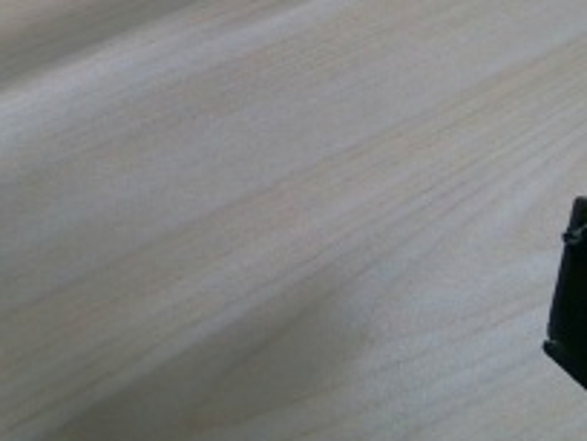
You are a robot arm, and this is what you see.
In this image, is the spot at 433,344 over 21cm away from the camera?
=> no
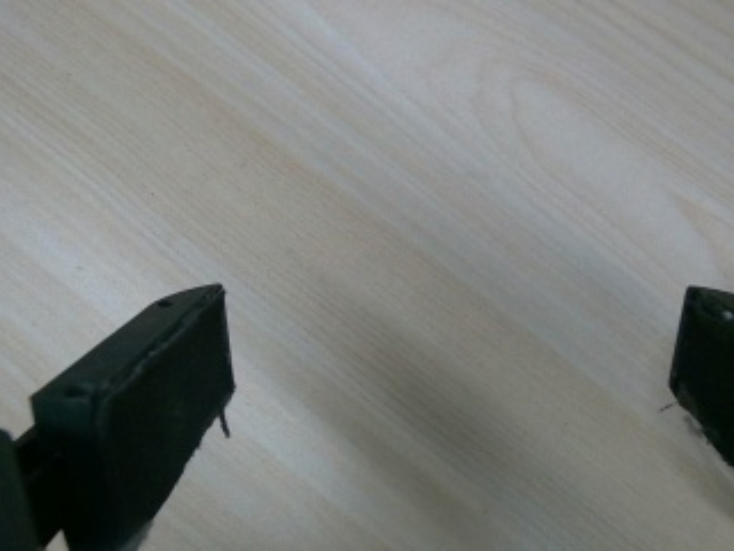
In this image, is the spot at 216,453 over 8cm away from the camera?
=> yes
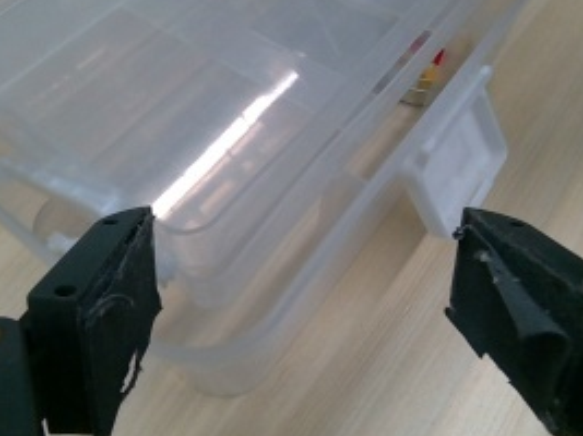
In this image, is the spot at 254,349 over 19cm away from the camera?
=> yes
